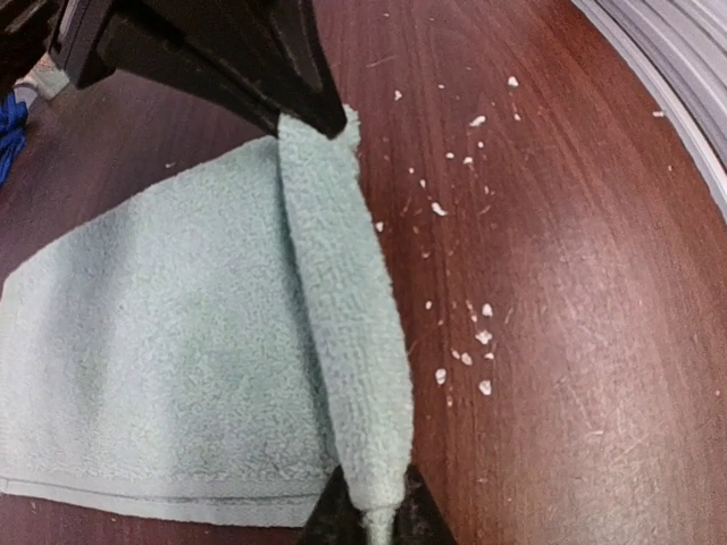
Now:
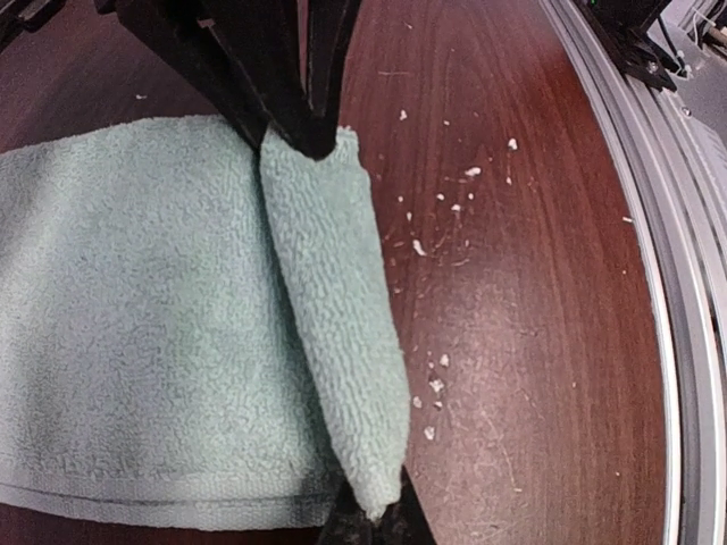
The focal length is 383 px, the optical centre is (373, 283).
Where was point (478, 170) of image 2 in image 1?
[483, 118]
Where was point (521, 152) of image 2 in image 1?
[524, 86]
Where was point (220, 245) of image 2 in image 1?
[248, 261]
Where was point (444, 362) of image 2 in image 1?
[487, 312]
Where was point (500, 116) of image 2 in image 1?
[493, 61]
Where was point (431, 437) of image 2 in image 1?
[487, 392]
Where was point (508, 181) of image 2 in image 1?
[516, 117]
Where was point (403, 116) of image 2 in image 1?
[398, 95]
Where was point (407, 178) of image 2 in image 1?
[413, 150]
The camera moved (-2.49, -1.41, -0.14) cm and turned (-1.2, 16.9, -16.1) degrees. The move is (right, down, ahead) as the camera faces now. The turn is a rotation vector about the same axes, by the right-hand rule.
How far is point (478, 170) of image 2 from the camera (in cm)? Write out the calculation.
Same point in image 1: (483, 118)
Lens distortion: too large to triangulate
Depth by eye ≈ 15.3 cm
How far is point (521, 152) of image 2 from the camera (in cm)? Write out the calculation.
Same point in image 1: (524, 86)
Lens distortion: too large to triangulate
Depth by eye ≈ 16.3 cm
